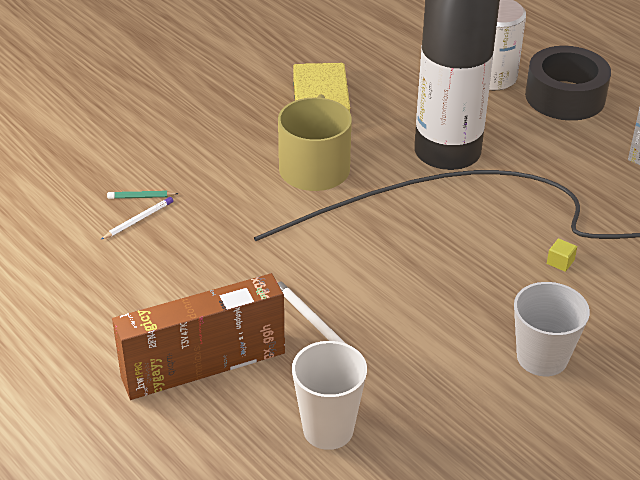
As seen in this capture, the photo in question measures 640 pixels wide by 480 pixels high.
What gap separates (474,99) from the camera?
1503 millimetres

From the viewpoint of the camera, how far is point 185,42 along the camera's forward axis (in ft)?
5.864

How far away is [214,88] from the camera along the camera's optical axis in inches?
66.97

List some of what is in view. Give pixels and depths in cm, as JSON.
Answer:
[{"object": "pencil", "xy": [140, 194], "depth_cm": 151.8}]

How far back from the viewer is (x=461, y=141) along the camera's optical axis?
1541 mm

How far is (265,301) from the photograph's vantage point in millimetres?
1265

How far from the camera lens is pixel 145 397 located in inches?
50.49

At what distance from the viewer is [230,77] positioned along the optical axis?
5.648ft

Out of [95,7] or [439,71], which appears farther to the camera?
[95,7]

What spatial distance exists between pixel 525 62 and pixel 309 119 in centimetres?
37.3

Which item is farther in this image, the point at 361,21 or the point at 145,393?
the point at 361,21

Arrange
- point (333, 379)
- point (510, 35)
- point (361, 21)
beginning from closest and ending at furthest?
1. point (333, 379)
2. point (510, 35)
3. point (361, 21)

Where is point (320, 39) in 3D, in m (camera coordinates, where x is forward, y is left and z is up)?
(1.796, -0.001, 0.294)

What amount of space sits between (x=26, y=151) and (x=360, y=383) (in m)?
0.644

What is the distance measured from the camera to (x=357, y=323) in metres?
1.365

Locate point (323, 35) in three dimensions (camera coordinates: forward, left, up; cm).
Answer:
(180.4, -0.5, 30.2)

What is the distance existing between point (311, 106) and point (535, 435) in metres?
0.534

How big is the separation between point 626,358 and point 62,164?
742 millimetres
